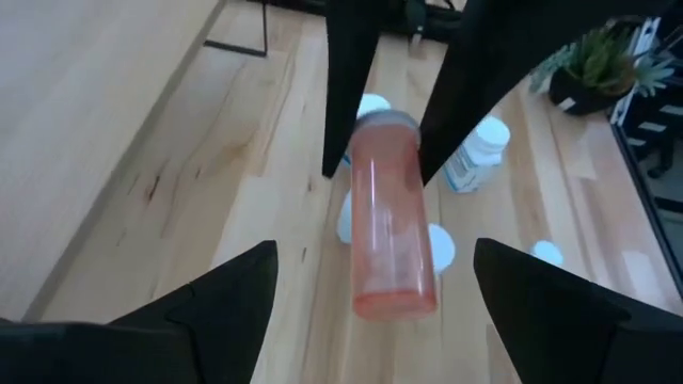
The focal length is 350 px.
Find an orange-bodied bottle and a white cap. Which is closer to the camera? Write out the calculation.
Orange-bodied bottle: at (392, 267), depth ≈ 9.2 cm
White cap: at (440, 238), depth ≈ 27.2 cm
Comparison: 9.2 < 27.2
Closer: orange-bodied bottle
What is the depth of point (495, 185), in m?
0.423
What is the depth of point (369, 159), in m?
0.110
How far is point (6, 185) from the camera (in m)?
0.176
